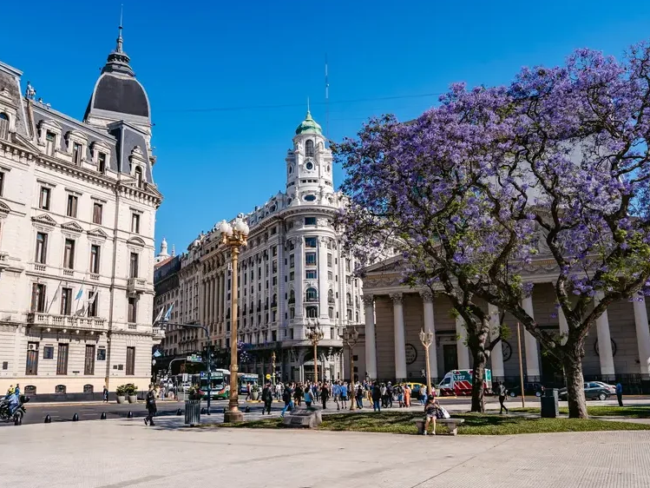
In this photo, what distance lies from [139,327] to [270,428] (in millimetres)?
31492

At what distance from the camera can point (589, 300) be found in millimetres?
24233

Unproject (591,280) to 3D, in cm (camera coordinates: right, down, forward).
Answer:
(945, 130, 2156)

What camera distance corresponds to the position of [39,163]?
44934 mm

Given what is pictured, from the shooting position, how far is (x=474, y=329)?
2637 centimetres

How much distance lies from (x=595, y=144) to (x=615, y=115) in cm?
160

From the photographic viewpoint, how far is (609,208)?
23.1 metres

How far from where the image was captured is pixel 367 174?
24.9m

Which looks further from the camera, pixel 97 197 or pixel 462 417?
pixel 97 197

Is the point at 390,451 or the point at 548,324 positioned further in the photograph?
the point at 548,324

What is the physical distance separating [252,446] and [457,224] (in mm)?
12992

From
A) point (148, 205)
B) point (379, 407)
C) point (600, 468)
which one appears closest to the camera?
point (600, 468)

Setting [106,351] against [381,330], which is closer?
[106,351]

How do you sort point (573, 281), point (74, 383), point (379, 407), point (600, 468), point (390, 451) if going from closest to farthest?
point (600, 468), point (390, 451), point (573, 281), point (379, 407), point (74, 383)

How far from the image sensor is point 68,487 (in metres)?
10.1

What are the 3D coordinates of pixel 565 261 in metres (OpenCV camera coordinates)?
(9.00, 0.66, 22.68)

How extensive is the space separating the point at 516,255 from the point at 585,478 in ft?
60.5

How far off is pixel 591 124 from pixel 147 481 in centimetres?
1908

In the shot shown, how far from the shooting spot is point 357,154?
25235 millimetres

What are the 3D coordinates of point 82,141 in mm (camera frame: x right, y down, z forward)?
(-20584, -8738, 49397)

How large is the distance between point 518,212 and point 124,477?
17.5 metres

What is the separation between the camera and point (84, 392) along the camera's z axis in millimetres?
46169

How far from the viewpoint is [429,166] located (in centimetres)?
2291
